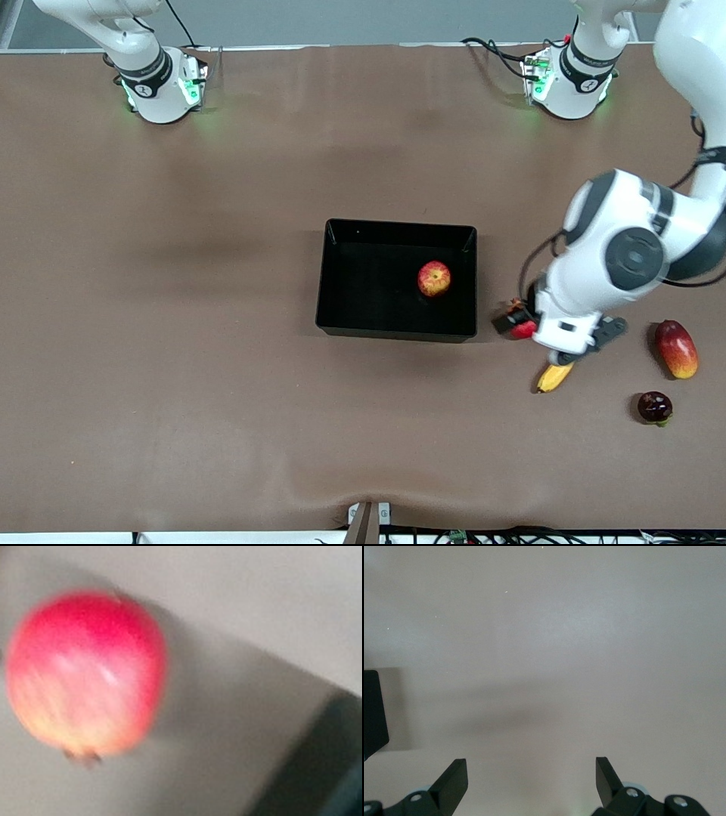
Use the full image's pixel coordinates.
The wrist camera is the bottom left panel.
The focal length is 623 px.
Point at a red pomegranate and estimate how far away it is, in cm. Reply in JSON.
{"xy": [85, 674], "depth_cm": 27.0}
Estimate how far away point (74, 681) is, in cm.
27.0
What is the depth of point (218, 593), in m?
0.33
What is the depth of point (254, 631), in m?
0.34
